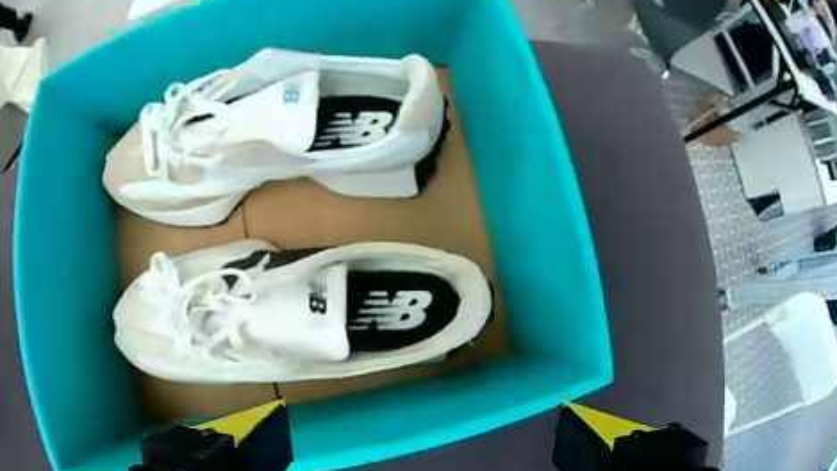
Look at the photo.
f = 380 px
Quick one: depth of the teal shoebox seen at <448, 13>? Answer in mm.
About 253mm.
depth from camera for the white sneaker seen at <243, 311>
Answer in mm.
About 206mm.
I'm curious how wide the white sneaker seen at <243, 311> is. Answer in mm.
About 76mm.
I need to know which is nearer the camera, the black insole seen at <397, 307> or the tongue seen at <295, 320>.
The tongue.
